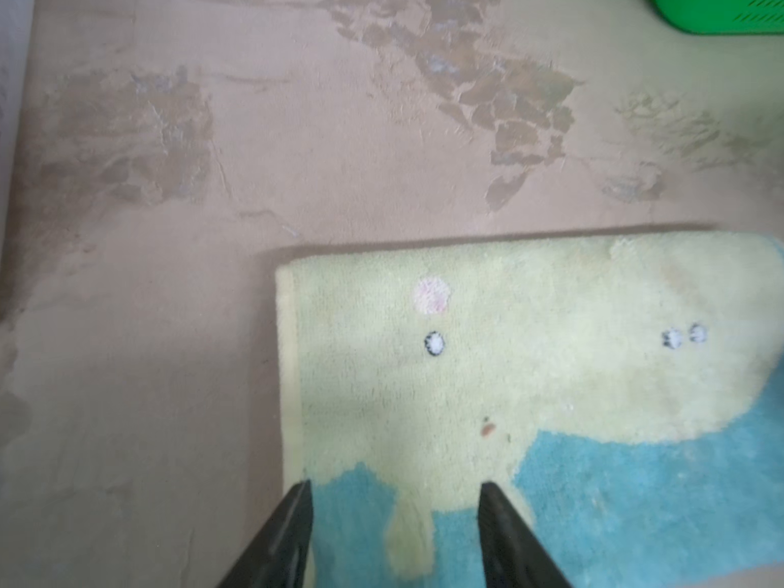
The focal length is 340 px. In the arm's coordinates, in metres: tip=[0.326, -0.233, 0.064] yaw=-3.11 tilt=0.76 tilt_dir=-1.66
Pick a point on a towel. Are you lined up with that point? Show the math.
Towel: at (616, 375)
Spot straight below the gripper: (381, 446)
Offset right in the picture: about 0.113 m
Offset up in the picture: about 0.024 m
Picture right, in the arm's axes = (cos(yaw), sin(yaw)) = (cos(-3.11), sin(-3.11)) = (-1.000, -0.032)
Picture up, in the arm's axes = (-sin(yaw), cos(yaw)) = (0.032, -1.000)
Move = offset right * picture right + offset up * picture up = 0.113 * (-1.000, -0.032) + 0.024 * (0.032, -1.000) = (-0.112, -0.028) m
Goal = tip + move = (0.326, -0.233) + (-0.112, -0.028) = (0.214, -0.261) m
Length of the move = sqrt((-0.112)^2 + (-0.028)^2) = 0.115 m
Lined up (within 0.02 m)? 0.115 >= 0.02, so no
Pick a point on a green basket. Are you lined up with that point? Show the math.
Green basket: at (704, 4)
Spot straight below the gripper: (381, 446)
Offset right in the picture: about 0.224 m
Offset up in the picture: about 0.255 m
Picture right, in the arm's axes = (cos(yaw), sin(yaw)) = (cos(-3.11), sin(-3.11)) = (-1.000, -0.032)
Picture up, in the arm's axes = (-sin(yaw), cos(yaw)) = (0.032, -1.000)
Move = offset right * picture right + offset up * picture up = 0.224 * (-1.000, -0.032) + 0.255 * (0.032, -1.000) = (-0.216, -0.262) m
Goal = tip + move = (0.326, -0.233) + (-0.216, -0.262) = (0.110, -0.495) m
Length of the move = sqrt((-0.216)^2 + (-0.262)^2) = 0.340 m
Lined up (within 0.02 m)? 0.340 >= 0.02, so no
